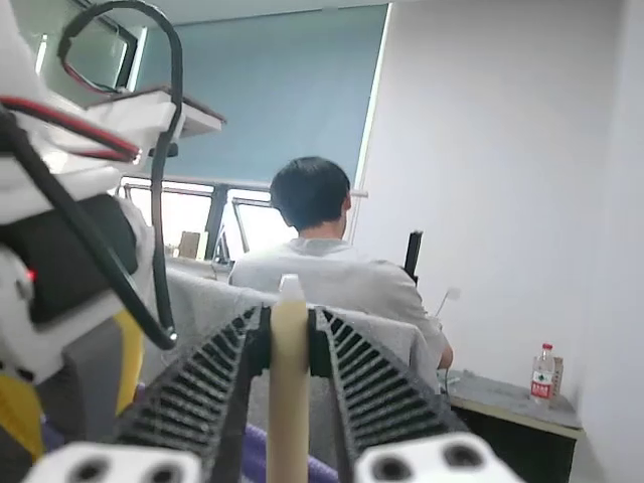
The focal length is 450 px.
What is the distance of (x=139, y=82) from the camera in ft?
11.180

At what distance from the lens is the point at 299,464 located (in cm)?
13.6

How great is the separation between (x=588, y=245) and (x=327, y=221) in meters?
1.519

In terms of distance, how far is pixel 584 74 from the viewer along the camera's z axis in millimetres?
2172

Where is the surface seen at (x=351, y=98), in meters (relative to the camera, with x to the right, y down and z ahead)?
(0.127, -0.858, 2.708)

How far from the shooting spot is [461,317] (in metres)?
2.236

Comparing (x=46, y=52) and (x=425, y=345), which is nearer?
(x=425, y=345)

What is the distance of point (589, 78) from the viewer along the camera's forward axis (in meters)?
2.158

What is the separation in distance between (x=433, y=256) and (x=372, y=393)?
2.319 m

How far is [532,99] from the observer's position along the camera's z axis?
7.421 ft

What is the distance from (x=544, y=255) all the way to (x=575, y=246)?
0.428 feet

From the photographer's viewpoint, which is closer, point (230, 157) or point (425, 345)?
point (425, 345)

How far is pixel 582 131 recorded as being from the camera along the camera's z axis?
213.4cm

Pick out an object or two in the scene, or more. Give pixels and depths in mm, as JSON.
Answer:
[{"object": "cream stick", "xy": [288, 403], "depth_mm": 132}]

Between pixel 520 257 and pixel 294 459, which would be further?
pixel 520 257

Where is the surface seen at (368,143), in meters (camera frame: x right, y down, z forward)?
(0.220, -0.563, 2.591)

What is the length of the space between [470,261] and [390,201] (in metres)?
0.534

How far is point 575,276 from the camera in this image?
6.714ft
